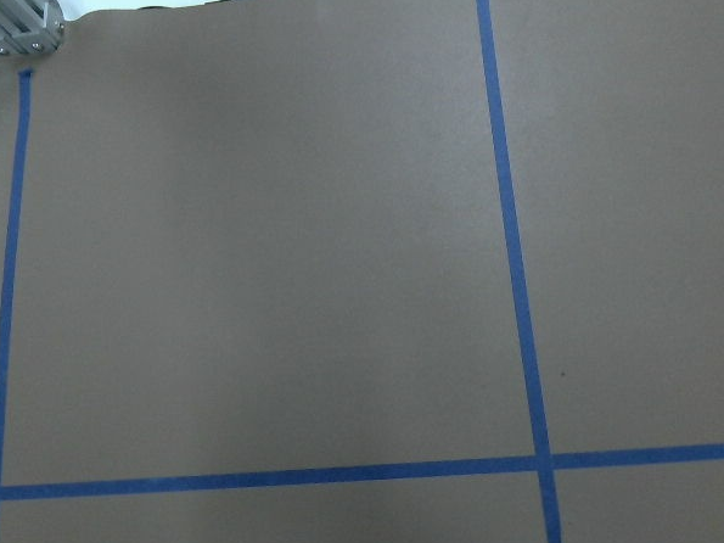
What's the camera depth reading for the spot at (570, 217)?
16.3 inches
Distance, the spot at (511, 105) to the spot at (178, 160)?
10.7 inches
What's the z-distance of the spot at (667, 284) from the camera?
15.6 inches
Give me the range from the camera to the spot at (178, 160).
18.0 inches
